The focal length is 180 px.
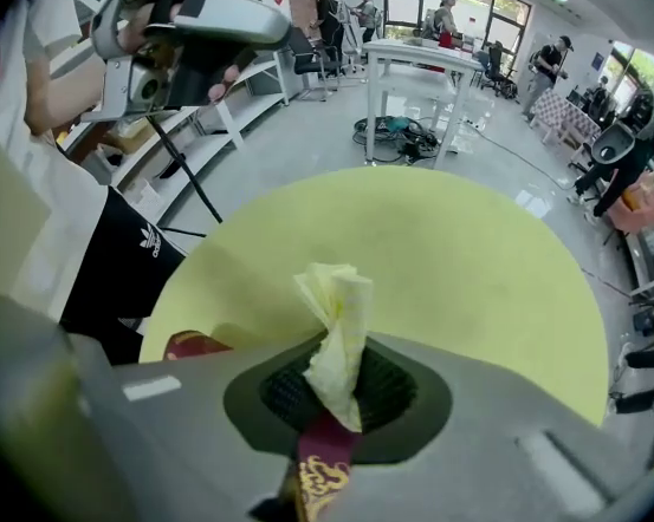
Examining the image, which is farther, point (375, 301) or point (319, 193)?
point (319, 193)

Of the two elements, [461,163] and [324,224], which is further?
[461,163]

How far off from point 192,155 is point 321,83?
219.4 cm

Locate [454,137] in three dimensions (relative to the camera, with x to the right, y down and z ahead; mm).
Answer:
(1187, -1148, 1187)

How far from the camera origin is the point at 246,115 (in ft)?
4.55

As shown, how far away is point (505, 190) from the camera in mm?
925

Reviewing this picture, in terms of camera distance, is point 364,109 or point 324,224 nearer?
point 324,224

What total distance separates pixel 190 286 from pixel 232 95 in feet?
9.02

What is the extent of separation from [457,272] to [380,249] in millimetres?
74

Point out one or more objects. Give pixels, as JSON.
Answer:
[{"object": "crumpled pale yellow cloth", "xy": [338, 324]}, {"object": "book", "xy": [321, 475]}]

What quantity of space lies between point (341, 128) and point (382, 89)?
2.594 feet

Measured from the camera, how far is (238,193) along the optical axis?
4.045 feet

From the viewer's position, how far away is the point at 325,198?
18.7 cm

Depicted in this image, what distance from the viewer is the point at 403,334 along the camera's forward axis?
12.7 cm

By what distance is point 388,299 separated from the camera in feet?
0.46

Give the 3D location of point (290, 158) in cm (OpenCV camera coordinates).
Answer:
(-31.2, -82.0, 130.1)

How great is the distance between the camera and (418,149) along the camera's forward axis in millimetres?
1075

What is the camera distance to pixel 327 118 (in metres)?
1.50
